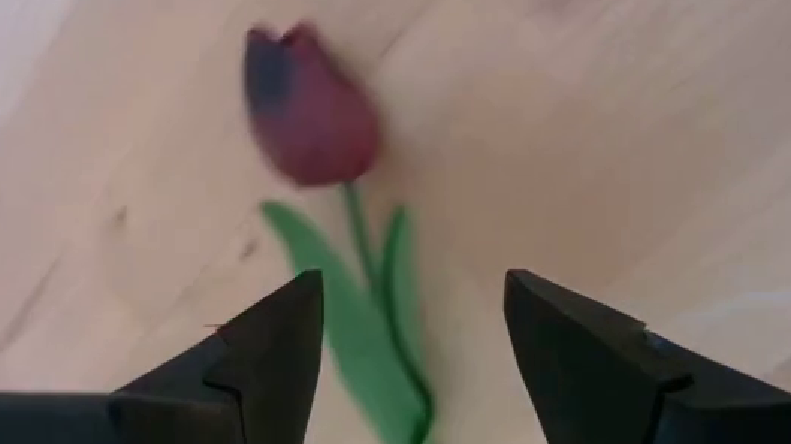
Identify whether the dark red tulip is left or right of the gripper in the image. Answer in a sentence. To grasp the dark red tulip, the jaws have to slide left.
The dark red tulip — how far ahead of the fingertips along the approach axis, in metres? Answer in a sentence. The gripper's remaining advance to be level with the dark red tulip is 0.027 m.
My hand camera: how far up or down to the dark red tulip from my aim, in metres? Answer in a sentence. Viewed through the wrist-mounted camera, the dark red tulip is displaced vertically from the gripper's boresight by 0.039 m up.
